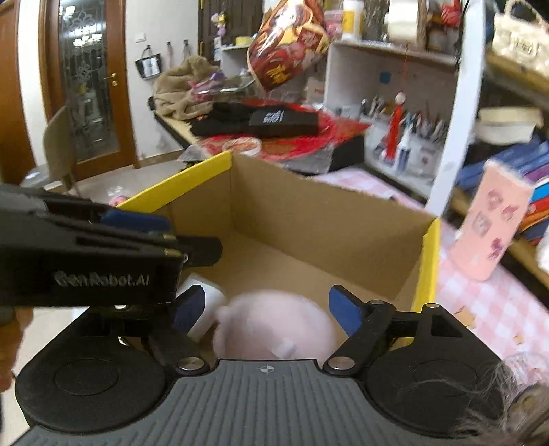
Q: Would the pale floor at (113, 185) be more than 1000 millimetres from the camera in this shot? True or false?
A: true
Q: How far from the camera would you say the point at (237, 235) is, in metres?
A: approx. 0.348 metres
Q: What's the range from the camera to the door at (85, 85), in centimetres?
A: approx. 168.7 centimetres
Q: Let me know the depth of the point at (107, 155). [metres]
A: approx. 2.185 metres
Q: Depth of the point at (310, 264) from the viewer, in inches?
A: approx. 12.1 inches
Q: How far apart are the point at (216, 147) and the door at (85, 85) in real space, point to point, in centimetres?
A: approx. 226.8 centimetres
